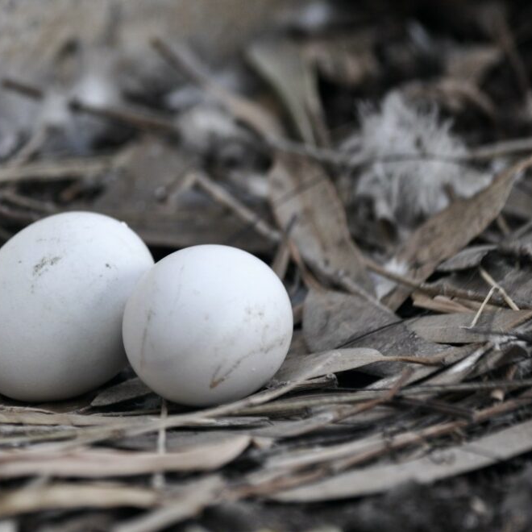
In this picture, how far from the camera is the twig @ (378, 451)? 211 millimetres
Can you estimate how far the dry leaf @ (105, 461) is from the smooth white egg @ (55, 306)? 38 millimetres
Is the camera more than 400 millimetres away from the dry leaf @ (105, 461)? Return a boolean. false
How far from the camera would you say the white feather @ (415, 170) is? 291 millimetres
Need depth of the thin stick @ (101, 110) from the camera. 326 millimetres
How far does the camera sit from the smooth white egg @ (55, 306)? 234 millimetres
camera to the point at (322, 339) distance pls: 251 millimetres
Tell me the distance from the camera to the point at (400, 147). 300 millimetres
